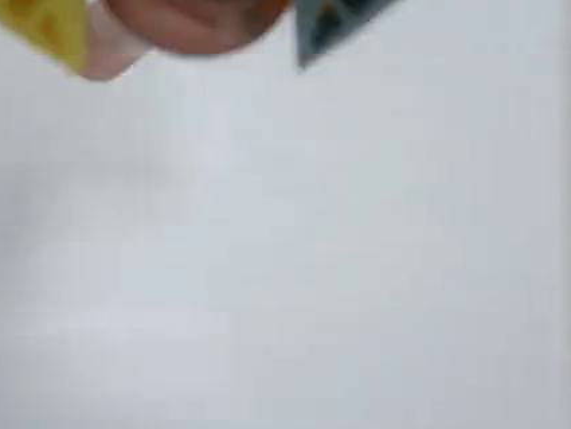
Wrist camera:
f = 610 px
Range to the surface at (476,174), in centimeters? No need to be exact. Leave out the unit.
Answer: 21
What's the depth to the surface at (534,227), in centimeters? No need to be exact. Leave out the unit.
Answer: 20
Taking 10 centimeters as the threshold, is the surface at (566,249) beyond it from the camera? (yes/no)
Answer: yes
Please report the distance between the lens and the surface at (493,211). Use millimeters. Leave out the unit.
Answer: 208
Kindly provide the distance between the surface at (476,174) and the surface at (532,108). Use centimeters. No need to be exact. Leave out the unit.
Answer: 3
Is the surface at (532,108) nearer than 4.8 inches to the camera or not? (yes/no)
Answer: no
